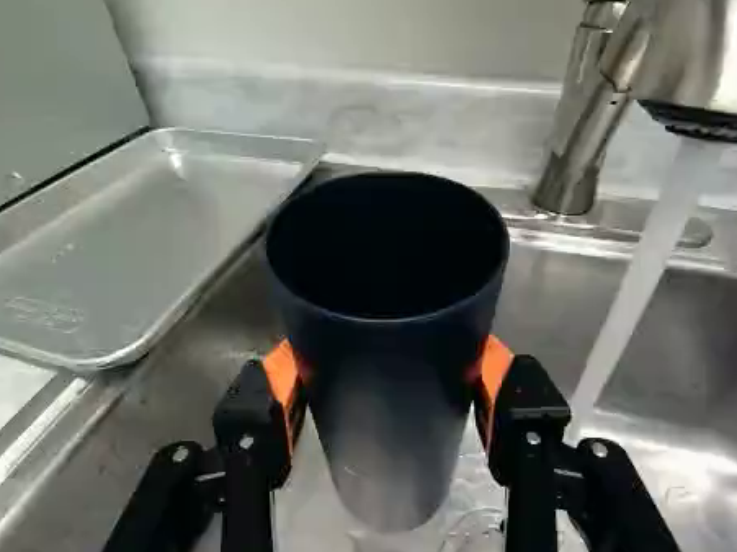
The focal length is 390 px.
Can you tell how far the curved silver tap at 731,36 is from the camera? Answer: about 10.8 cm
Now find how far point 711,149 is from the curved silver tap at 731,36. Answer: about 3.3 cm
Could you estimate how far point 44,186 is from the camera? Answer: about 39.3 cm
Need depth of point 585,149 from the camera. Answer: about 29.6 cm
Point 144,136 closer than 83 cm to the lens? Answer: yes
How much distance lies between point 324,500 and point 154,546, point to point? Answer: about 32.6 cm
